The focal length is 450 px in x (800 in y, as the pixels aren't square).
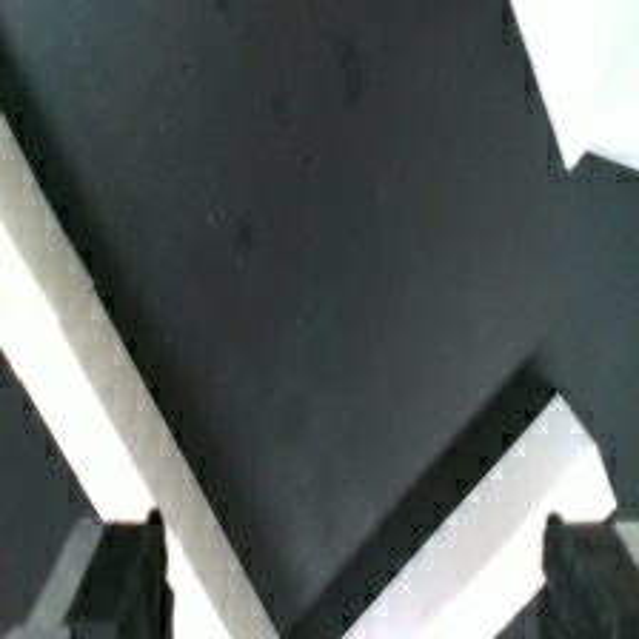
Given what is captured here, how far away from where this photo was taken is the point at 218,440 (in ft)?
0.694

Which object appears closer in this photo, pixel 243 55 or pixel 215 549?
pixel 243 55

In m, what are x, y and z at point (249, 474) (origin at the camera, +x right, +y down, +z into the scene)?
(-0.036, 0.043, 0.215)

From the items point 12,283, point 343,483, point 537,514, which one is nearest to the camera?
point 12,283

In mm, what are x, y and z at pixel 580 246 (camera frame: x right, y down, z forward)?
(115, -17, 202)

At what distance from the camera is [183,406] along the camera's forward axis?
0.682 ft

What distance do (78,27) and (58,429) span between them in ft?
0.293

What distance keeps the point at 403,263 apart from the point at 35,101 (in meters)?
0.158

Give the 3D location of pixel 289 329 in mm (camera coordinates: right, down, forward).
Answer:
(-16, 4, 204)

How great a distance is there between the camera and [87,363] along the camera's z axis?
17.6cm

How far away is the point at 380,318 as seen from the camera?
0.670 feet

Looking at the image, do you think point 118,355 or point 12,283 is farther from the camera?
point 118,355

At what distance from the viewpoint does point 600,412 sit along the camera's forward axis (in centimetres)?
21.6

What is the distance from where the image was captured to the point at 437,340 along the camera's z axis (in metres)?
0.207

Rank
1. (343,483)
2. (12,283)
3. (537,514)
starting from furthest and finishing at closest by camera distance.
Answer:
1. (343,483)
2. (537,514)
3. (12,283)

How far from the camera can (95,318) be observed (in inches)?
7.51

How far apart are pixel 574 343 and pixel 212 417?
0.555 feet

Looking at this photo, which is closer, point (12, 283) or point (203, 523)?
point (12, 283)

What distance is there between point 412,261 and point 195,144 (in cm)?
9.7

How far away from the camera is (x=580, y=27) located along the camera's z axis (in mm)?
185

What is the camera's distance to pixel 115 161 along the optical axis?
18.9 centimetres

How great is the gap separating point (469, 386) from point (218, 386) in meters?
0.117

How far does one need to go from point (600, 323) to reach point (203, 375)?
0.600 feet
